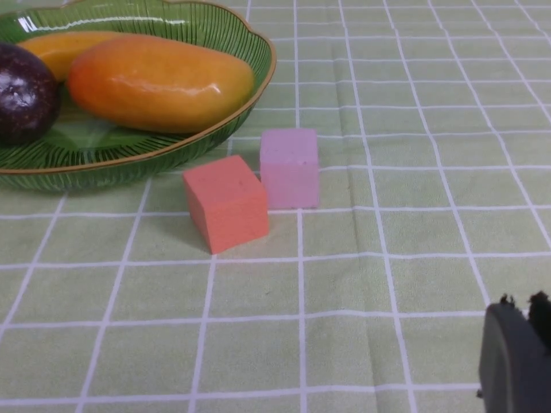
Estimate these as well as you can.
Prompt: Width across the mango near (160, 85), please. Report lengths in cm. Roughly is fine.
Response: 6 cm

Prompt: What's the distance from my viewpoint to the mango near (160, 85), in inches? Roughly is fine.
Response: 13 in

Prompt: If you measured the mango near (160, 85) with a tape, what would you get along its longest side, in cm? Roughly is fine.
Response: 12 cm

